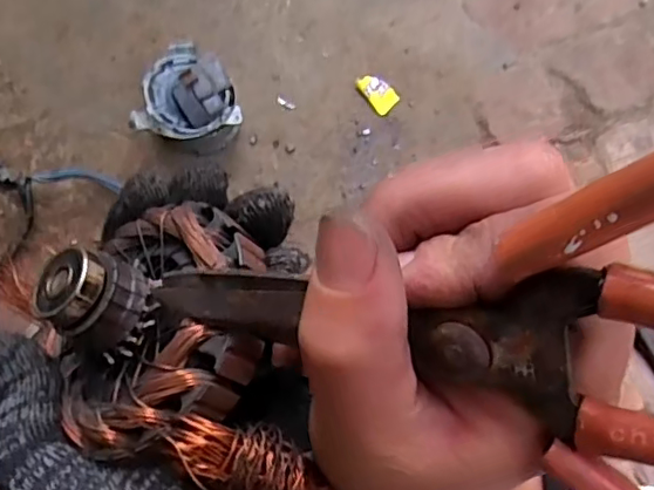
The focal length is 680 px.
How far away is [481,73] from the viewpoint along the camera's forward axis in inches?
34.07

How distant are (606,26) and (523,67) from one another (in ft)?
0.409

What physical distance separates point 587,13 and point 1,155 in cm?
75.8

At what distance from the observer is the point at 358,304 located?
0.130 meters

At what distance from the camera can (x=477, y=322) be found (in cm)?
13.4

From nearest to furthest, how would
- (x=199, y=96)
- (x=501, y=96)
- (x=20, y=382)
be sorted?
(x=20, y=382), (x=199, y=96), (x=501, y=96)

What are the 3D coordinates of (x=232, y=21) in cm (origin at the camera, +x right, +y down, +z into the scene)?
(-12.2, -28.8, 88.2)

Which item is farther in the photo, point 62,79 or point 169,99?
point 62,79

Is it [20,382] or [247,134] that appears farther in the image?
[247,134]

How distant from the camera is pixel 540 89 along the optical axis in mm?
860

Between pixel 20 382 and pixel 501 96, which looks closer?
pixel 20 382

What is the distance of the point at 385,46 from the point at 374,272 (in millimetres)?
795

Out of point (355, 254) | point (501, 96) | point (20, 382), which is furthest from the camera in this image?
point (501, 96)

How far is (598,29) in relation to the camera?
0.878 meters

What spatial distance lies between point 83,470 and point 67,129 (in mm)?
723

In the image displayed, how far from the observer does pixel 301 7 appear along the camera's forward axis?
2.918 ft

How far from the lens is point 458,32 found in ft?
2.890

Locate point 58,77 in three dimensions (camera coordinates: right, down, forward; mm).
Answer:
(-338, -210, 861)

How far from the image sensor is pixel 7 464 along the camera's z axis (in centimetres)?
18.8

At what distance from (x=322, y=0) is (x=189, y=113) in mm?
256

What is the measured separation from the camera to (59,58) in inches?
34.16

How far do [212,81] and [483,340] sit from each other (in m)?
0.688

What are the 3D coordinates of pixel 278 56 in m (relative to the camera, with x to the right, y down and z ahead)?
(-0.062, -0.239, 0.869)
